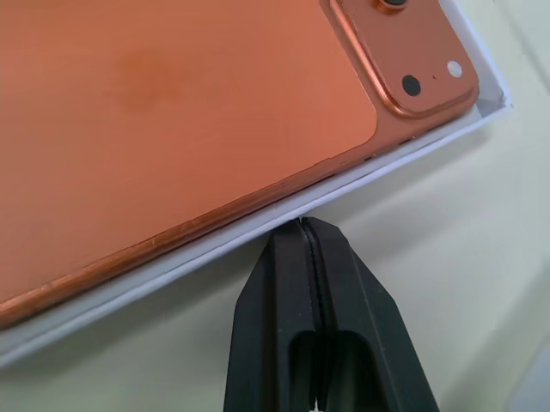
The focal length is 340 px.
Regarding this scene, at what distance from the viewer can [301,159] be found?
83 millimetres

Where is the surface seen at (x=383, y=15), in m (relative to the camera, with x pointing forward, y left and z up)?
(0.101, -0.034, 0.058)

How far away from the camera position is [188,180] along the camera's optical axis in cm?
7.6

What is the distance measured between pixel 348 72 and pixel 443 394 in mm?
103

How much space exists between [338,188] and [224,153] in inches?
1.29

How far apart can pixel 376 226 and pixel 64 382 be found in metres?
0.098

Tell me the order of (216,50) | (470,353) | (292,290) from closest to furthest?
1. (292,290)
2. (216,50)
3. (470,353)

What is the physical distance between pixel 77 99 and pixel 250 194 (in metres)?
0.044

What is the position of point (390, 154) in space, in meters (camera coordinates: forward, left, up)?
(0.099, -0.035, 0.015)

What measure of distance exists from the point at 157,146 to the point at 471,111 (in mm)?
101

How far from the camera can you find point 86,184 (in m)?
0.071

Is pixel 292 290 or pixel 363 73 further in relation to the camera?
pixel 363 73

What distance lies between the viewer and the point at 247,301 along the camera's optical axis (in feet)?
0.213

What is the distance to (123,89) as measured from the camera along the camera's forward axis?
78mm

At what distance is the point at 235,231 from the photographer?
0.267 ft

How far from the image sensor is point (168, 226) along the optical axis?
0.072 metres

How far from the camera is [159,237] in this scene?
0.235 ft

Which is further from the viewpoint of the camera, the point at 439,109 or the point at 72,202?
the point at 439,109

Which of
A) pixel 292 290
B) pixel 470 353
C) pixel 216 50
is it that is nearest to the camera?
pixel 292 290

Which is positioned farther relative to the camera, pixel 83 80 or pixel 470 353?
pixel 470 353

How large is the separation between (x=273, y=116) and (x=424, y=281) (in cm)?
7.7

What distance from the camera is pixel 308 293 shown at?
64mm

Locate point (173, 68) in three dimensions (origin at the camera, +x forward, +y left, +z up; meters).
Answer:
(0.082, 0.024, 0.033)
